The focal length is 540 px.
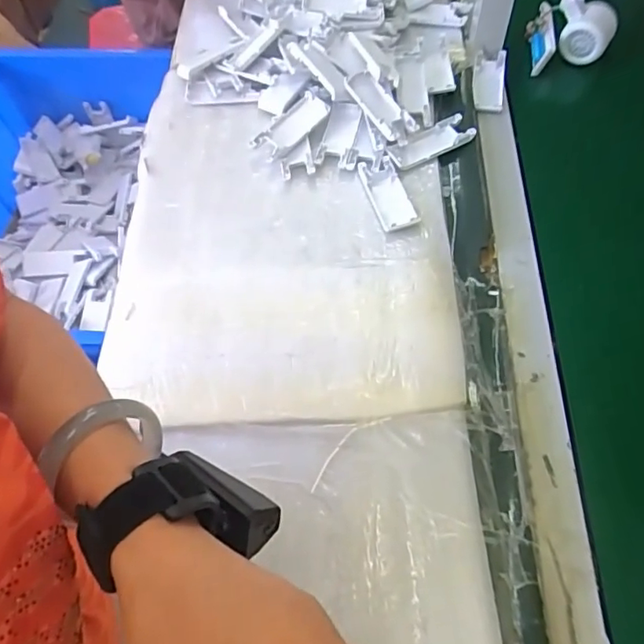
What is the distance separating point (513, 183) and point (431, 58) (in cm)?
23.3

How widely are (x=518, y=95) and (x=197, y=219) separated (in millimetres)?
507

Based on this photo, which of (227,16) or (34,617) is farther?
(227,16)

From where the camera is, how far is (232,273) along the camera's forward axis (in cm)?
56.9

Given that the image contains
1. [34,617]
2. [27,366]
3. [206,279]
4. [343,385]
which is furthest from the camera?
[206,279]

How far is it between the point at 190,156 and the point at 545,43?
0.491m

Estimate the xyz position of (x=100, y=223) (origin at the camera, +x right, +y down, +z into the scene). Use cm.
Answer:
(-37.7, -16.7, 91.7)

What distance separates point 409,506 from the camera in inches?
18.07

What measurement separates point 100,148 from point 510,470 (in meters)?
0.911

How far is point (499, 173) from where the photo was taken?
0.643 metres

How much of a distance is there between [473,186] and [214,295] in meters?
0.328

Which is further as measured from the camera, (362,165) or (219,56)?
(219,56)

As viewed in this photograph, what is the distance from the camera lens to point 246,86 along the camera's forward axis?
706 mm

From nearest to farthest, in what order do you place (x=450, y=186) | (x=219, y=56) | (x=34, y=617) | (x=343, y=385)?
(x=34, y=617) → (x=343, y=385) → (x=450, y=186) → (x=219, y=56)

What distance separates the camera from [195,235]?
595mm

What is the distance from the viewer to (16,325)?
0.311 m

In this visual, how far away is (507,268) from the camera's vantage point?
57.5cm

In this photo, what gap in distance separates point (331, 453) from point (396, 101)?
446 millimetres

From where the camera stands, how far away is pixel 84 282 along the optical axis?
2.665 feet

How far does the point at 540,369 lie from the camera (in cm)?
51.6

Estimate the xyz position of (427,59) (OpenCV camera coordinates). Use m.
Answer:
(0.143, -0.354, 0.729)

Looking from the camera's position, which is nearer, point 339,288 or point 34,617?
point 34,617

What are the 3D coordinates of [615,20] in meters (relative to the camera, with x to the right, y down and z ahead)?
(0.391, -0.403, 0.720)
